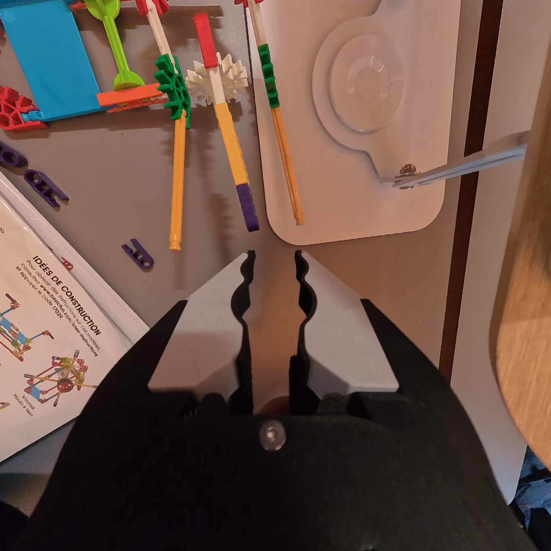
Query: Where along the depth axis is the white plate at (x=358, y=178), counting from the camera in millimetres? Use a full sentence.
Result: The camera sees the white plate at (x=358, y=178) at a depth of 195 mm.
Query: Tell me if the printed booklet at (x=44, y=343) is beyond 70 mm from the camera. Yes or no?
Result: Yes.
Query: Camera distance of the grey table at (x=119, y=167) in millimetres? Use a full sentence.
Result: The grey table at (x=119, y=167) appears at a camera distance of 161 mm.
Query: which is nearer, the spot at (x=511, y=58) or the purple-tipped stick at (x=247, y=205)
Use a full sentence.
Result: Of the spot at (x=511, y=58) and the purple-tipped stick at (x=247, y=205), the lower depth value goes to the purple-tipped stick at (x=247, y=205).
